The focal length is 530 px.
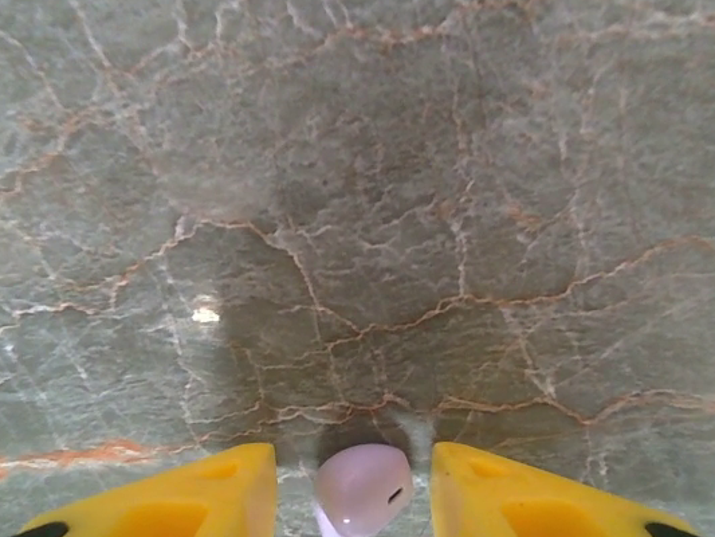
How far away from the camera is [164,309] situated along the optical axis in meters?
0.088

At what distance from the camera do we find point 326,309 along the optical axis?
0.084 metres

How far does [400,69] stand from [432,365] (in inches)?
1.82

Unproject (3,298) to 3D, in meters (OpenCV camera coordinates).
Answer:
(-0.062, 0.005, 0.091)

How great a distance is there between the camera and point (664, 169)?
0.231ft

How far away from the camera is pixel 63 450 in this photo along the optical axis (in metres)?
0.103

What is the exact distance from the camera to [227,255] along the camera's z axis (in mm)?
83

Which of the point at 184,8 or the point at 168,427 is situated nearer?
the point at 184,8

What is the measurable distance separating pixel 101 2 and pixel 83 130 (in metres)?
0.018

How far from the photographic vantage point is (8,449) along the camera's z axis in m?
0.105

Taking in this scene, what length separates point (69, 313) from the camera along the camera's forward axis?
0.090 meters

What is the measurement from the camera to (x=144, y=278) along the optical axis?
0.086m

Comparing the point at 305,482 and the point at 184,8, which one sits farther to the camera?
the point at 305,482

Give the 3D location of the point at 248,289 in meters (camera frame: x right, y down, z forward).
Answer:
(-0.018, 0.003, 0.085)

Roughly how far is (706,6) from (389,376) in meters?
0.067

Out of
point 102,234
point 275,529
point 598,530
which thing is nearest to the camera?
point 598,530

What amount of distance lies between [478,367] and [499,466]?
1.5cm

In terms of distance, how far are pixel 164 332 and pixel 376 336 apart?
0.120 feet

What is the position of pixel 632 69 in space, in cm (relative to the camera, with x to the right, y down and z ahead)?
(3.5, -2.5, 6.6)

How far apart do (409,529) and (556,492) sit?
1.58 inches

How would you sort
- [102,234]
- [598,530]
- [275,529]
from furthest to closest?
[275,529] > [102,234] > [598,530]

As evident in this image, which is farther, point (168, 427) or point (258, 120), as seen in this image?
point (168, 427)

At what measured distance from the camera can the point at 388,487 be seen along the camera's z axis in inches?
3.41
